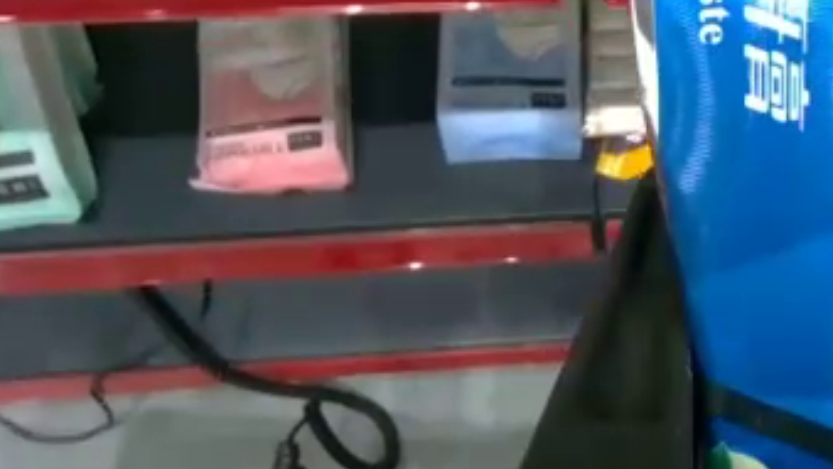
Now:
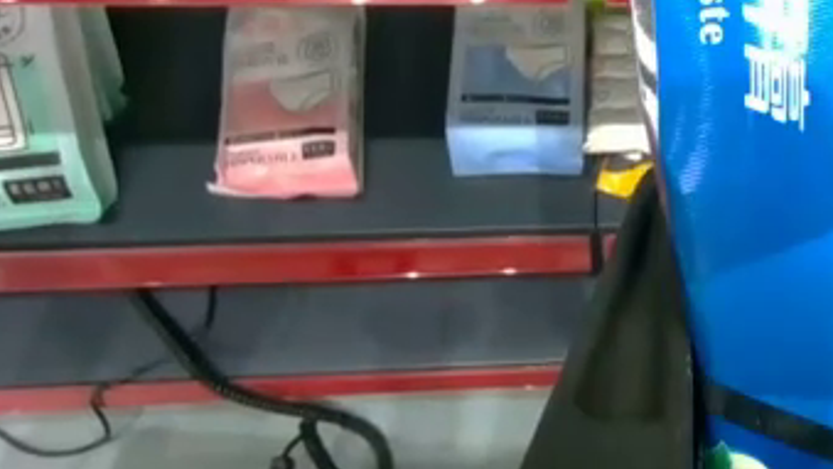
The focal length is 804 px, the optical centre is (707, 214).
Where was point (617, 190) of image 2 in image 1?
[618, 173]
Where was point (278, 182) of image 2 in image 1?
[265, 176]
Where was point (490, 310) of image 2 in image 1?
[491, 293]
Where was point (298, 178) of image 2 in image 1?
[285, 171]
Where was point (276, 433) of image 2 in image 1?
[280, 413]
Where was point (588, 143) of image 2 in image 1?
[586, 126]
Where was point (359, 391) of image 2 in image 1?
[363, 371]
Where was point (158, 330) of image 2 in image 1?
[158, 321]
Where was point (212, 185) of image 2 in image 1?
[195, 181]
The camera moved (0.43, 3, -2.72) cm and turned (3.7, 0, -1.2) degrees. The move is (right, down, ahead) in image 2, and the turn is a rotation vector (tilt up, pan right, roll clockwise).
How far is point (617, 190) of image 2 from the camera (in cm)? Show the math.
In image 1: (618, 173)
Lens distortion: small
Corrected for the turn = (618, 173) rotated by (-3.7, 0, 1.2) degrees = (618, 223)
Disparity in y = 223 - 190 = 33 px
Pixels from centre = 223 - 214 = 9 px
Depth = (focal length * move down - pixels from centre * move ahead) / disparity = (804 * 3 - 9 * (-2.72)) / 33 = (2412 - (-24.48)) / 33 = 2436.48 / 33 = 73.8 cm
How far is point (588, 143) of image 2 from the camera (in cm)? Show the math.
In image 1: (586, 126)
Lens distortion: small
Corrected for the turn = (586, 126) rotated by (-3.7, 0, 1.2) degrees = (588, 176)
Disparity in y = 176 - 143 = 33 px
Pixels from centre = 176 - 214 = -38 px
Depth = (focal length * move down - pixels from centre * move ahead) / disparity = (804 * 3 - (-38) * (-2.72)) / 33 = (2412 - 103.36) / 33 = 2308.64 / 33 = 70.0 cm
